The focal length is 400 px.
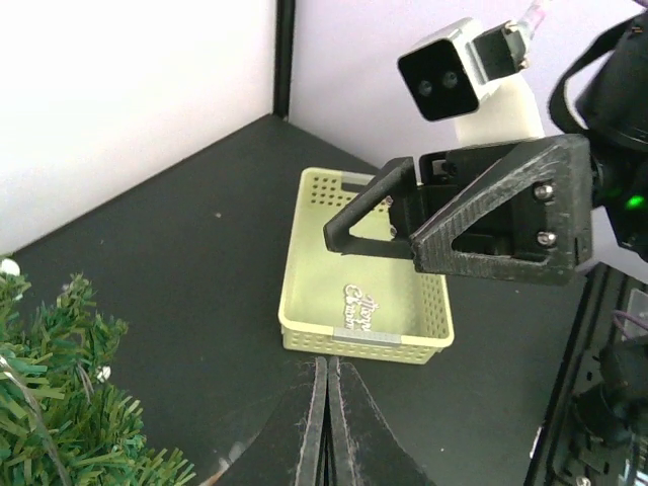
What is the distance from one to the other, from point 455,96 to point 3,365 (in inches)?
8.91

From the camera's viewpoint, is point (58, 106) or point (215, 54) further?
point (215, 54)

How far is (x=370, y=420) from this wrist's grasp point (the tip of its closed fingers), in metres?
0.033

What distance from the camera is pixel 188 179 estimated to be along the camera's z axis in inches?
28.20

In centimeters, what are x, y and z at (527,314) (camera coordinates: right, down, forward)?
(31.2, 10.6, 61.0)

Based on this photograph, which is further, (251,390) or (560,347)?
(560,347)

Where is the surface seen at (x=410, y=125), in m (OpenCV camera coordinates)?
(0.165, -0.235, 0.770)

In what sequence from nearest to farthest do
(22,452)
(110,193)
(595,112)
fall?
(22,452) < (595,112) < (110,193)

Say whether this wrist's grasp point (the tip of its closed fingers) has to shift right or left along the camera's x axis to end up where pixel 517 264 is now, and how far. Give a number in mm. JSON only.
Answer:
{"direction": "right", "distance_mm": 84}

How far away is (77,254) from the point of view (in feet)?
1.902

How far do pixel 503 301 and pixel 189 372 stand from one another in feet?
1.545

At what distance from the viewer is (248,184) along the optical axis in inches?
28.68

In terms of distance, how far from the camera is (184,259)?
0.596 metres

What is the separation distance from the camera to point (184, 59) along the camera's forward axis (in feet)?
2.156

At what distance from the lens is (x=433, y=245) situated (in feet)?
0.524

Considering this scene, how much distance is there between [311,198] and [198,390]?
34.8 cm

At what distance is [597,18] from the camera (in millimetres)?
522

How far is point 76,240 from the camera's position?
596 millimetres

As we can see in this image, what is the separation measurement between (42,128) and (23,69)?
0.078m

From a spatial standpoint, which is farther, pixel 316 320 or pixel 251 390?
pixel 316 320

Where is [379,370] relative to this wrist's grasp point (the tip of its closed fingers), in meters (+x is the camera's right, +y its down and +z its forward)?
(0.070, 0.129, 0.422)

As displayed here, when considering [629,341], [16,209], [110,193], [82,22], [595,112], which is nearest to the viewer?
[595,112]

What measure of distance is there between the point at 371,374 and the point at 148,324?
11.74 inches

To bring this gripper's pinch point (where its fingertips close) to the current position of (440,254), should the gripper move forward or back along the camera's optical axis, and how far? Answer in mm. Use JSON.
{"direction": "forward", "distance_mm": 66}

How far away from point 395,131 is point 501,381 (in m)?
0.501

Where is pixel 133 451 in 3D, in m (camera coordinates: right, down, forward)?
(-0.091, 0.097, 0.187)

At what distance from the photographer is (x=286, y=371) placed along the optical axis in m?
0.501
